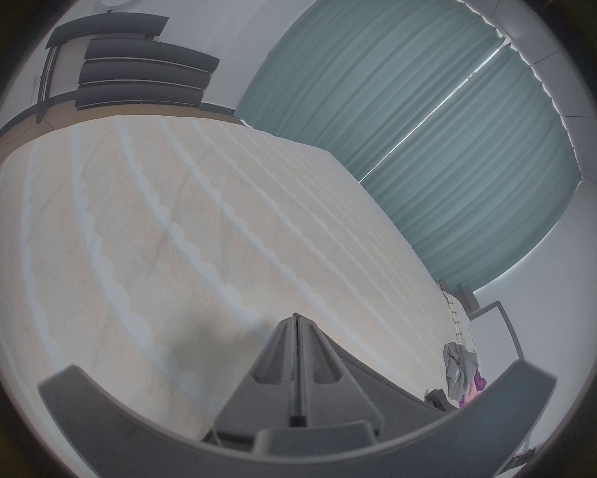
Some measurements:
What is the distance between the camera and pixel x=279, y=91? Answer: About 54.0 in from the camera.
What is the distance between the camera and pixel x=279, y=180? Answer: About 13.2 in from the camera.
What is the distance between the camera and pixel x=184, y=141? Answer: About 8.5 in from the camera.
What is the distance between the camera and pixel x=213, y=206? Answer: About 7.4 in from the camera.
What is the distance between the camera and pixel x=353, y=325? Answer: About 8.6 in from the camera.
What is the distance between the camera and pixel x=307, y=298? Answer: About 7.8 in from the camera.
